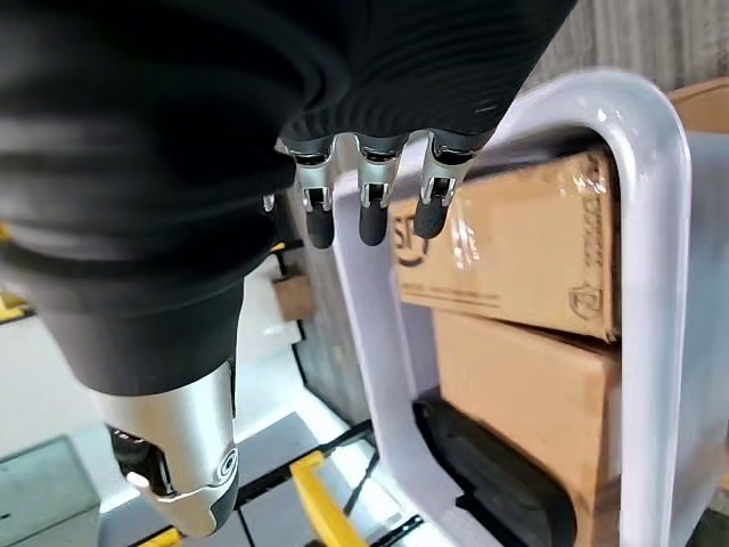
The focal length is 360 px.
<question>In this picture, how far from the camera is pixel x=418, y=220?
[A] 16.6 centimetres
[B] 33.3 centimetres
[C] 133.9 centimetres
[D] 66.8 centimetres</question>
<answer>A</answer>
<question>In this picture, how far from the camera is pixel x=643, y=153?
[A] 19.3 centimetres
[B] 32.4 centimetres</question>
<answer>A</answer>
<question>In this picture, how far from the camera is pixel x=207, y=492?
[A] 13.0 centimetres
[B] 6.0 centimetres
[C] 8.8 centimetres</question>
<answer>C</answer>
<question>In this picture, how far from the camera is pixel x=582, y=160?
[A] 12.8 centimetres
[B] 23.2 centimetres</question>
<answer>B</answer>
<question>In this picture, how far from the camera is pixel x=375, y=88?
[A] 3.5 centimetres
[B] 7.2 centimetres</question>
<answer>B</answer>
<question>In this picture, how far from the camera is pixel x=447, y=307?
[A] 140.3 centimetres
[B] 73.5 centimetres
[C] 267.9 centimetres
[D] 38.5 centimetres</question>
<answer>D</answer>
